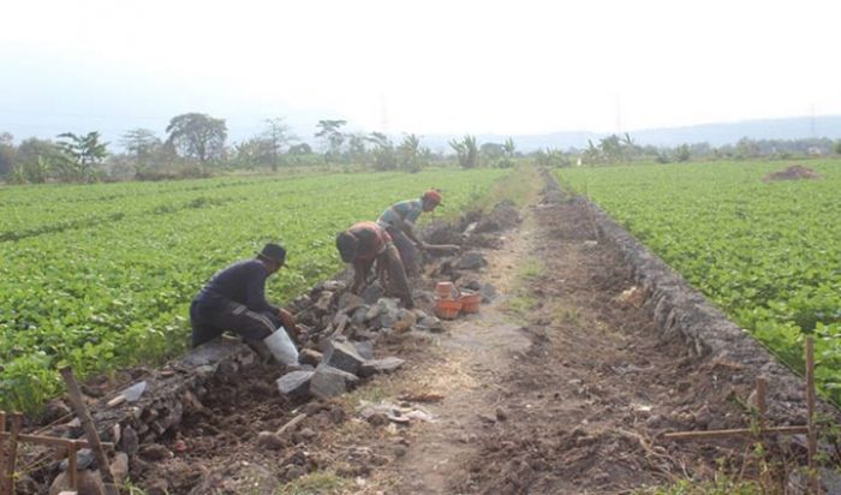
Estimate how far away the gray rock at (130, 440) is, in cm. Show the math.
Endpoints: (129, 425), (129, 455)
Actual span ≈ 22.1 cm
Span in pixels = 455 − 425 = 30 px
Focal length ≈ 740 px
Depth = focal length × actual span / span in pixels = 740 × 22.1 / 30 = 545.1 cm
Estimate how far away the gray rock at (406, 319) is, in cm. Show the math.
Endpoints: (394, 321), (417, 321)
Actual span ≈ 27.7 cm
Span in pixels = 417 − 394 = 23 px
Depth = focal length × actual span / span in pixels = 740 × 27.7 / 23 = 891.2 cm
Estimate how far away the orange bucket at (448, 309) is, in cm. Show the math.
Endpoints: (434, 309), (461, 309)
Actual span ≈ 35.9 cm
Span in pixels = 461 − 434 = 27 px
Depth = focal length × actual span / span in pixels = 740 × 35.9 / 27 = 983.9 cm
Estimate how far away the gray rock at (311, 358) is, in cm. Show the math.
Endpoints: (299, 357), (324, 357)
Actual span ≈ 25.4 cm
Span in pixels = 324 − 299 = 25 px
Depth = focal length × actual span / span in pixels = 740 × 25.4 / 25 = 751.8 cm
